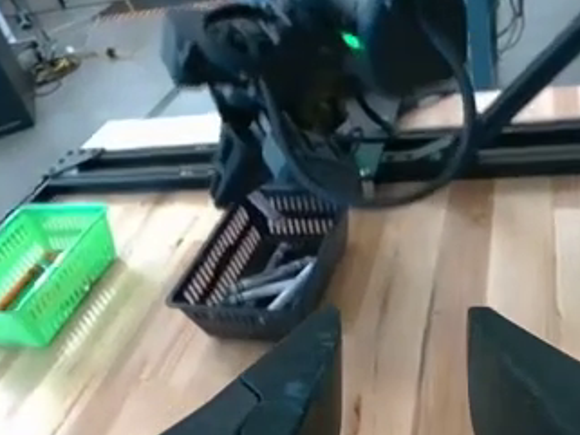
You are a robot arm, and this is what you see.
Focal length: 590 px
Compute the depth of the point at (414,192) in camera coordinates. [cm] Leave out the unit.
57.6
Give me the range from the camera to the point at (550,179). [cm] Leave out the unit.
53.4
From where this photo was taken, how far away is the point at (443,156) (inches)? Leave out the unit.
22.4
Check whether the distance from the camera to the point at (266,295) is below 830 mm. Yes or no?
yes
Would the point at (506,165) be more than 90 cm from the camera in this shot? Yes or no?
no
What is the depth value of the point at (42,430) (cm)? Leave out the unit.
46.3
